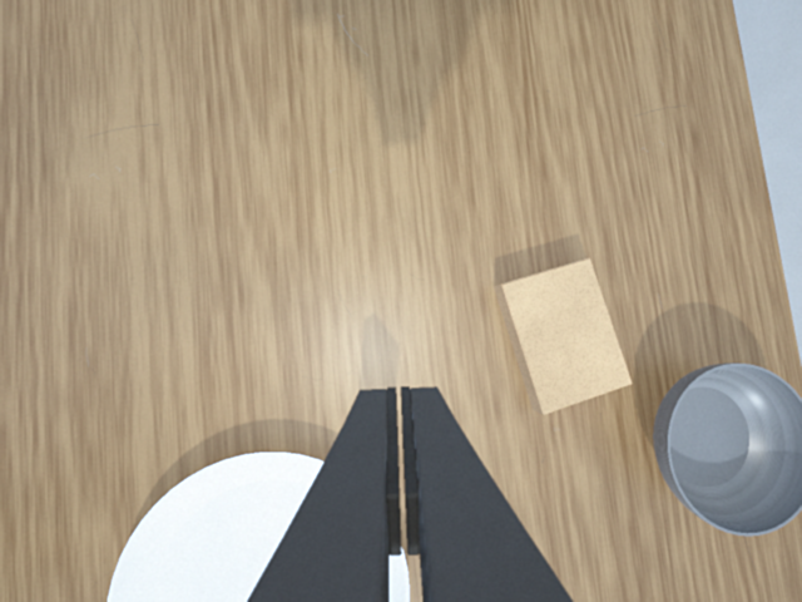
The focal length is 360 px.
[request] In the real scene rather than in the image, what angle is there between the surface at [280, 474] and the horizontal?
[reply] roughly 26 deg
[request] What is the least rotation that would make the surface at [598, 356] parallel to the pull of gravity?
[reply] roughly 90 deg
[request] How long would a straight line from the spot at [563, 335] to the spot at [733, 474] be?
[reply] roughly 13 centimetres
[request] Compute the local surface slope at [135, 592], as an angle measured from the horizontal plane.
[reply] roughly 29 deg
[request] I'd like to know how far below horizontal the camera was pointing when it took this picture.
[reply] roughly 82 deg
